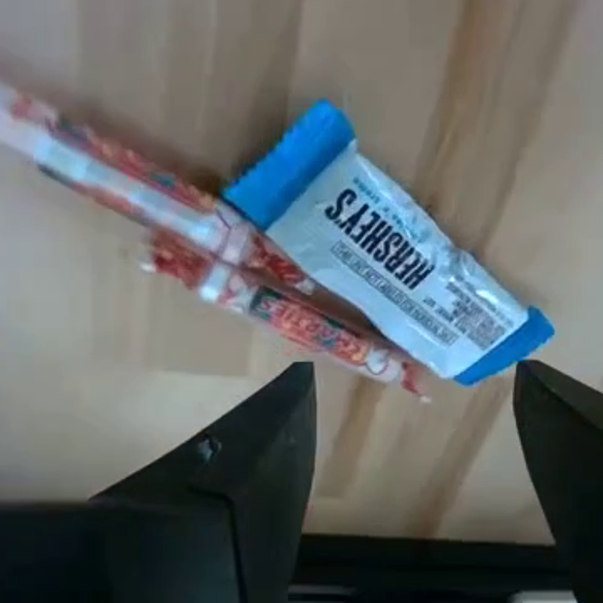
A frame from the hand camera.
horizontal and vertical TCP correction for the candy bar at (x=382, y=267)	Left 0.010 metres, then up 0.015 metres.
